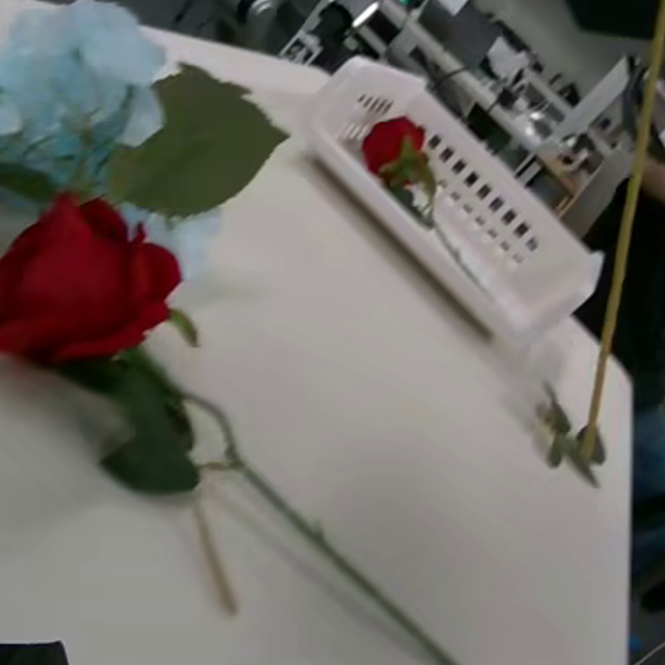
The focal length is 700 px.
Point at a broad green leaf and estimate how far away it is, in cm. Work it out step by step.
Location: (209, 140)
Endpoints: (146, 209), (240, 88)
Apparent span = √((240 - 146)² + (209 - 88)²) = 153 px
Physical span ≈ 8.9 cm
Distance from the camera = focal length × physical span / apparent span = 700 × 8.9 / 153 = 40.7 cm
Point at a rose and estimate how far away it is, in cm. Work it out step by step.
Location: (71, 281)
Endpoints: (2, 352), (143, 232)
Apparent span = √((143 - 2)² + (352 - 232)²) = 185 px
Physical span ≈ 8.1 cm
Distance from the camera = focal length × physical span / apparent span = 700 × 8.1 / 185 = 30.6 cm
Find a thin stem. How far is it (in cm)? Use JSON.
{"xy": [231, 454], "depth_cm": 37.1}
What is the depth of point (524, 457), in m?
0.626
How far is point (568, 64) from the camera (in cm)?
512.1
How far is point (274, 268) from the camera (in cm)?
55.6
